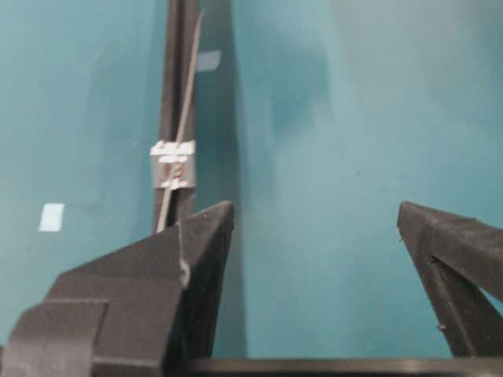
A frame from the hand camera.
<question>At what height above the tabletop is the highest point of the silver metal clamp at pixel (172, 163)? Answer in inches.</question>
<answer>It reaches 2.6 inches.</answer>
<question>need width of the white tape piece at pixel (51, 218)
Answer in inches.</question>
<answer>Around 0.5 inches across.</answer>
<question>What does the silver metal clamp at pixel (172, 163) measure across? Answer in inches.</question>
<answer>Approximately 0.8 inches.</answer>
